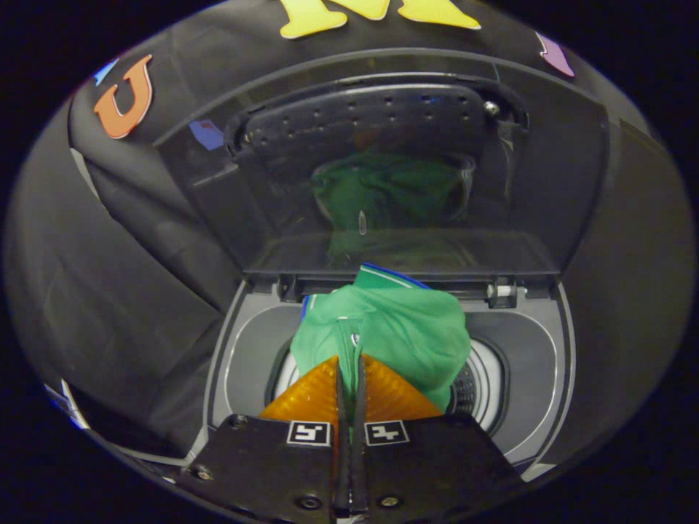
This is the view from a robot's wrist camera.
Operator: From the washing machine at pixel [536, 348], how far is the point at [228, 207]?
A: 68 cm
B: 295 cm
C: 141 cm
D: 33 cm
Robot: D
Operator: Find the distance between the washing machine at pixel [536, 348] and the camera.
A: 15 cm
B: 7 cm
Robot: A
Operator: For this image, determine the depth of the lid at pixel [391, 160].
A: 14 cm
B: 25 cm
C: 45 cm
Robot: A
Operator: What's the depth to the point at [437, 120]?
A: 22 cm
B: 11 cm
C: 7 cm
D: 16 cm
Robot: B
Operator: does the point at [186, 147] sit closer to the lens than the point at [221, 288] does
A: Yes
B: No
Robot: A
